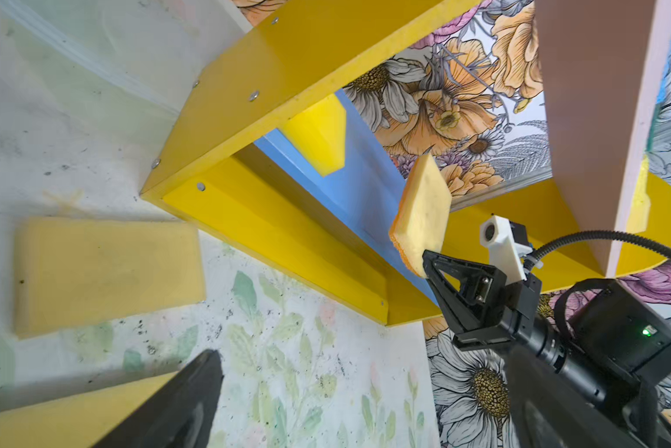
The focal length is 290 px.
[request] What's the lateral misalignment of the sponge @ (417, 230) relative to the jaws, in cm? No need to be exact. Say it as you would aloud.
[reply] right: five centimetres
